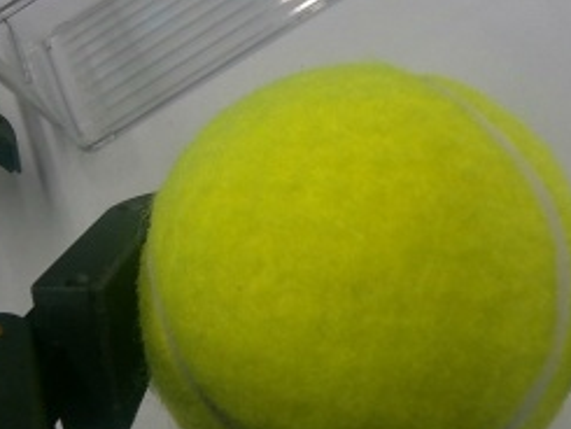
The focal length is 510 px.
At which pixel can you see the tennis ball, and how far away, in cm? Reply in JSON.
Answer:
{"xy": [364, 280], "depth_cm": 6.3}

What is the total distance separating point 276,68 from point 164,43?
65mm

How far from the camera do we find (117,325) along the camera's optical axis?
75mm

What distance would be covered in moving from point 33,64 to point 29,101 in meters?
0.067

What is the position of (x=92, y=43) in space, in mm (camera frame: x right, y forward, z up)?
(-102, 275, 90)

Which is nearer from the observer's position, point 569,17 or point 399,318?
point 399,318

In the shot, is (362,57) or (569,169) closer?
(569,169)

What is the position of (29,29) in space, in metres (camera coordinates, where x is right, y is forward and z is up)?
(-0.144, 0.295, 0.104)

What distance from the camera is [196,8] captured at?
0.262 m

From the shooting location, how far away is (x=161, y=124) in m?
0.237

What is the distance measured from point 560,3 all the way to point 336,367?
0.203 metres

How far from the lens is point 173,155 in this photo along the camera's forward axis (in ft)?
0.745

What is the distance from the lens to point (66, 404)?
7.5cm

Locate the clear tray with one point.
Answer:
(154, 26)

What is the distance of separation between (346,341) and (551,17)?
0.194m

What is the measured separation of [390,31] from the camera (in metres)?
0.221

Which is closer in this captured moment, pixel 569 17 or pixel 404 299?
pixel 404 299

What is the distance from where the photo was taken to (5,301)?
0.219 metres

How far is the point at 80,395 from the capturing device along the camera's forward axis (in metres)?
0.074
